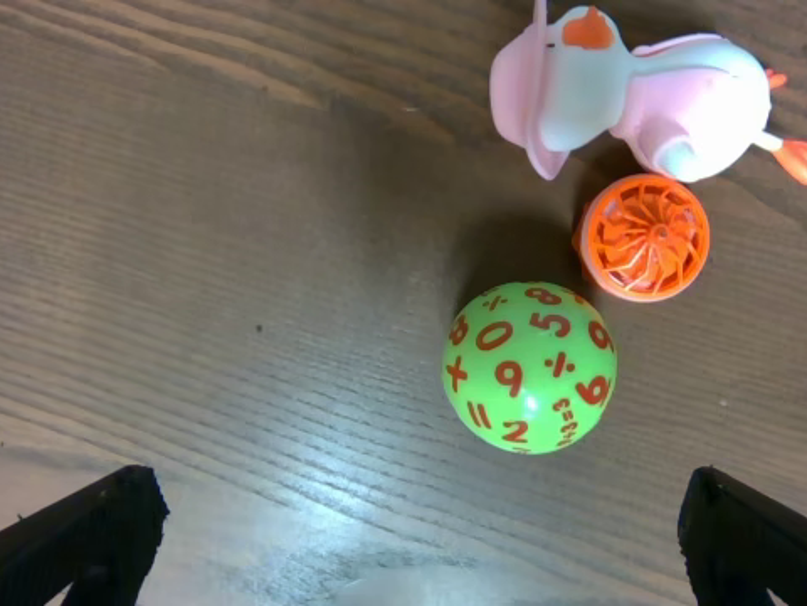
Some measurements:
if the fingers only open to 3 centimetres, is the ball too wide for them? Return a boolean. true
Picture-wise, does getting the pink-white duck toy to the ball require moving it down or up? down
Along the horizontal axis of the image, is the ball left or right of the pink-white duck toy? left
